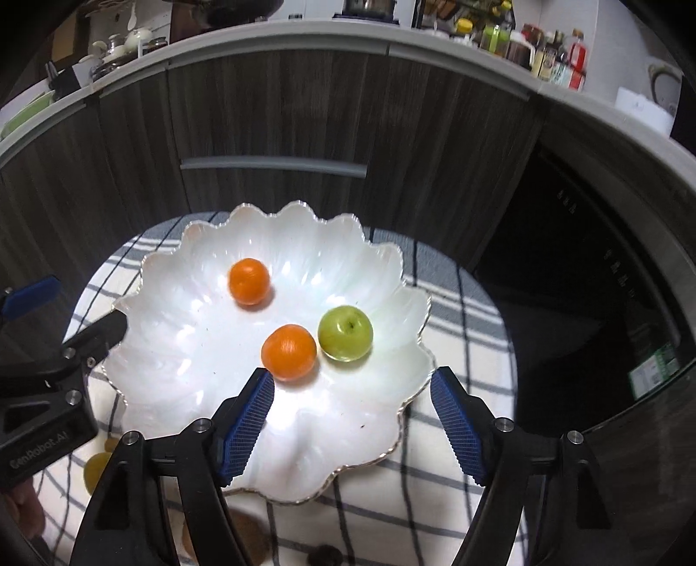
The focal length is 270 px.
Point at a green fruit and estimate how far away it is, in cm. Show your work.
Location: (344, 333)
Edges: (338, 306), (352, 360)
Size in pixels = sqrt((352 - 338)^2 + (360 - 306)^2) = 56 px
Actual size ≈ 4.7 cm
Depth = focal length * actual size / size in pixels = 270 * 4.7 / 56 = 22.7 cm
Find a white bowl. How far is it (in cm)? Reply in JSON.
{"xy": [189, 350], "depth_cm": 22.9}
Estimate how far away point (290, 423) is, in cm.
20.3
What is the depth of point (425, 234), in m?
0.797
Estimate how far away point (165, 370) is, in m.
0.202
